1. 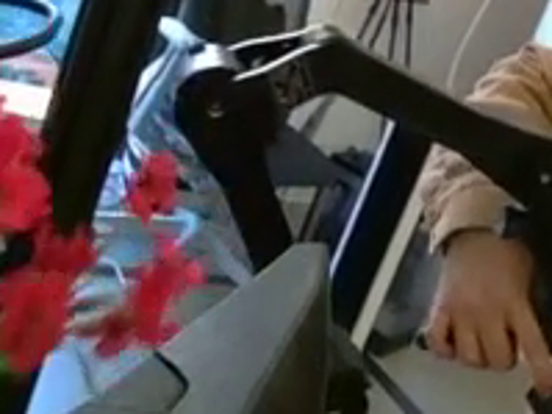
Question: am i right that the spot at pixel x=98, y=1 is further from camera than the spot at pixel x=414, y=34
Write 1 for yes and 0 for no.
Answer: 0

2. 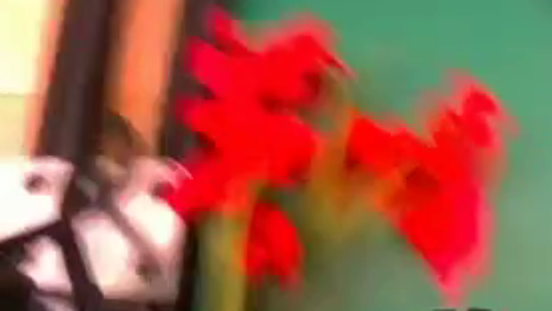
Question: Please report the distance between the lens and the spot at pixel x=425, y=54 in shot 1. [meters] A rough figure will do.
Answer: 3.3 meters

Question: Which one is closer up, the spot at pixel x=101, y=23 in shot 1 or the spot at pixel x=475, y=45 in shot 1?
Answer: the spot at pixel x=101, y=23 in shot 1

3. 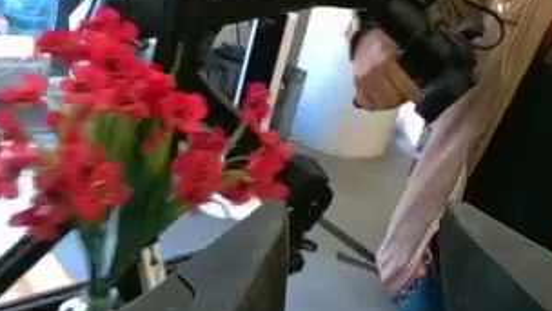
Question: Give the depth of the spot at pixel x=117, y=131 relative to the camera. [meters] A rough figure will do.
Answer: 0.4 meters

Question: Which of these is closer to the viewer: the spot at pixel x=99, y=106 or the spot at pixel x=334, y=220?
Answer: the spot at pixel x=99, y=106

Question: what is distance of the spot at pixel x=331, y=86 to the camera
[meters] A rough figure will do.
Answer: 3.6 meters

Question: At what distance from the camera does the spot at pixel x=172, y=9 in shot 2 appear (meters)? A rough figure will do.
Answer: 0.3 meters

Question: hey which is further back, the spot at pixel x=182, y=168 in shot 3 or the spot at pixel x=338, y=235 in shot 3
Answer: the spot at pixel x=338, y=235 in shot 3

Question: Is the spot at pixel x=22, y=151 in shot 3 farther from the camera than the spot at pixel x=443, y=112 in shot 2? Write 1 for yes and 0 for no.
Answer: 1

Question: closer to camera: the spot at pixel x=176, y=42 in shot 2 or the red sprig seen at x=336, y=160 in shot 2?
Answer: the red sprig seen at x=336, y=160 in shot 2

